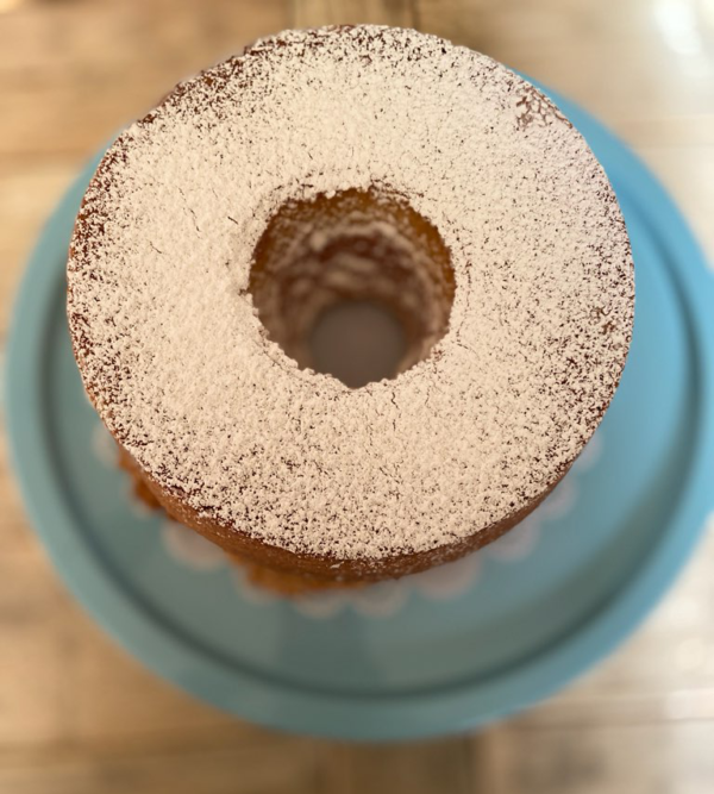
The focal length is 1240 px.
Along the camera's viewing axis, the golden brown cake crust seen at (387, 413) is 0.50 m out.
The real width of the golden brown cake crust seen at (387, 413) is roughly 0.22 m.
